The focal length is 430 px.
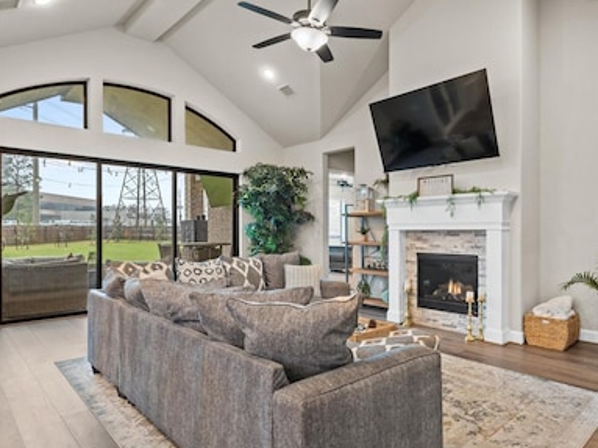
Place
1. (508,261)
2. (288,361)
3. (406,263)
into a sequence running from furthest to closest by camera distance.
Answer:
(406,263) → (508,261) → (288,361)

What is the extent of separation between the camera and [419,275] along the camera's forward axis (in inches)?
202

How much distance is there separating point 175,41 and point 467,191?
492cm

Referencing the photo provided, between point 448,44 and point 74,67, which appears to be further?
point 74,67

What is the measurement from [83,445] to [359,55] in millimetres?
5259

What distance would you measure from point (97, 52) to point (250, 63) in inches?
79.9

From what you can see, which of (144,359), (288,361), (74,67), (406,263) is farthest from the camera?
(74,67)

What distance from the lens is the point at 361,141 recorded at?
264 inches

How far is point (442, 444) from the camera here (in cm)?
207

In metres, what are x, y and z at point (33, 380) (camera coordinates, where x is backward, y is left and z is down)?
(-3.69, 2.02, 1.22)

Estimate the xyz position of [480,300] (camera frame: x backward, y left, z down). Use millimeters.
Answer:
(-4383, -1947, 815)

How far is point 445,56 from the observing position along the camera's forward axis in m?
4.78

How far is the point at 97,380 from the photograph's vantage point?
142 inches

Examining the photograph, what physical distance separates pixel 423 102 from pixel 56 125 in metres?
4.71

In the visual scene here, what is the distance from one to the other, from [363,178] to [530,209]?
9.16ft

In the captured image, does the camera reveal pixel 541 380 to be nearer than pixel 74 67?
Yes

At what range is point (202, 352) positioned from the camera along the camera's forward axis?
2.09m

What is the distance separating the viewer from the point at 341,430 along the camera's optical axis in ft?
5.17

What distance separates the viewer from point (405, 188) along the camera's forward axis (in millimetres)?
5295

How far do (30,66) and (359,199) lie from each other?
453 cm

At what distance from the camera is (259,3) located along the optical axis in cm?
546

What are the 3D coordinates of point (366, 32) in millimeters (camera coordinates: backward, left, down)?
(-3657, -595, -1635)

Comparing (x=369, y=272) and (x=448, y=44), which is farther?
(x=369, y=272)
